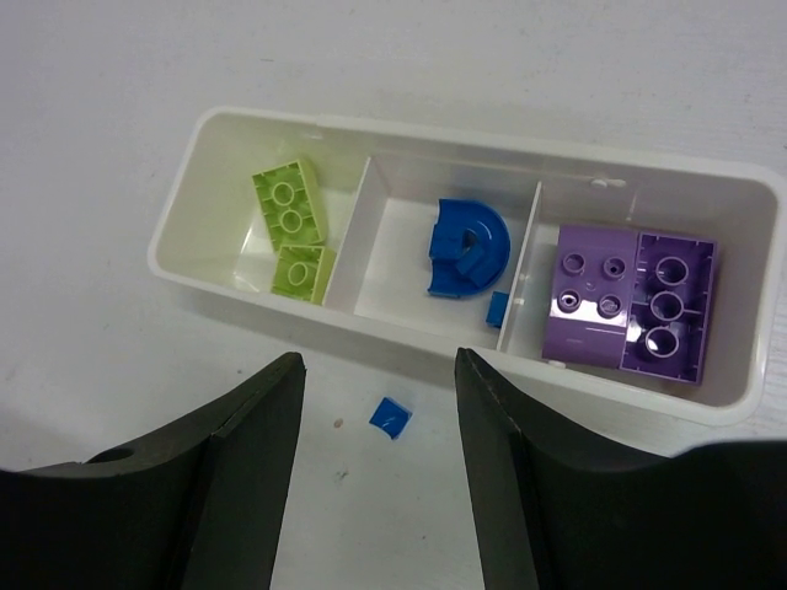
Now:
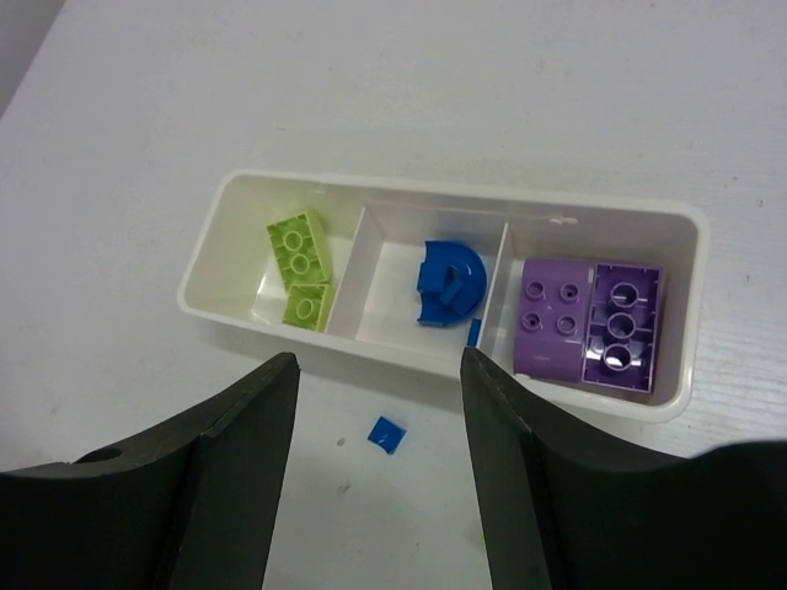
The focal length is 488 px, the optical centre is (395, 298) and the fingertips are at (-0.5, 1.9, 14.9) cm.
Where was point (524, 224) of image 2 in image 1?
[558, 184]
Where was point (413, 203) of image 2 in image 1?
[426, 154]
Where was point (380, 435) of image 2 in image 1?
[384, 419]
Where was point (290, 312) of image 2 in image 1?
[281, 277]
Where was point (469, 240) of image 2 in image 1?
[490, 199]
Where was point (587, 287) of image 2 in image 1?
[631, 261]
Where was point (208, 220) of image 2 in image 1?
[183, 167]
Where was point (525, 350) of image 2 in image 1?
[557, 332]
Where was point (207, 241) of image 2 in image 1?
[182, 192]
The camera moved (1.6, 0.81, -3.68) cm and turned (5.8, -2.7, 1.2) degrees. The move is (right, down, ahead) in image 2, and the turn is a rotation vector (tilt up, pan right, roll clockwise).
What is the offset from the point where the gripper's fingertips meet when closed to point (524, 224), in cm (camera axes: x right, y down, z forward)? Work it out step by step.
Same point in image 1: (558, 184)
Lens distortion: small
With the camera's turn undone = (558, 184) rotated by (-5.8, 2.7, -1.2) degrees = (579, 230)
Disparity in x = 579 - 524 = 55 px
Pixels from centre = 579 - 395 = 184 px
Depth = (focal length * move right - pixels from centre * move ahead) / disparity = (488 * 1.6 - 184 * (-3.68)) / 55 = (780.8 - (-677.12)) / 55 = 1457.92 / 55 = 26.5 cm
Right of the camera = (x - centre x) * depth / focal length = (524 - 395) * 26.5 / 488 = 7.0 cm
Down from the camera = (y - centre y) * depth / focal length = (224 - 298) * 26.5 / 488 = -4.0 cm
From the fingertips = (right, down, depth) - fingertips = (7.0, -4.0, 26.5) - (-0.5, 1.9, 14.9) = (7.5, -5.9, 11.6) cm
Between the fingers? no
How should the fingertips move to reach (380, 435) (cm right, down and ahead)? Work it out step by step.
Same point in image 1: (384, 419)
Lens distortion: small
With the camera's turn undone = (384, 419) rotated by (-5.8, 2.7, -1.2) degrees = (410, 473)
Disparity in y = 473 - 435 = 38 px
Pixels from centre = 473 - 298 = 175 px
Depth = (focal length * move down - pixels from centre * move ahead) / disparity = (488 * 0.81 - 175 * (-3.68)) / 38 = (395.28 - (-644)) / 38 = 1039.28 / 38 = 27.3 cm
Right of the camera = (x - centre x) * depth / focal length = (380 - 395) * 27.3 / 488 = -0.8 cm
Down from the camera = (y - centre y) * depth / focal length = (435 - 298) * 27.3 / 488 = 7.7 cm
From the fingertips = (right, down, depth) - fingertips = (-0.8, 7.7, 27.3) - (-0.5, 1.9, 14.9) = (-0.3, 5.8, 12.4) cm
Between the fingers? no
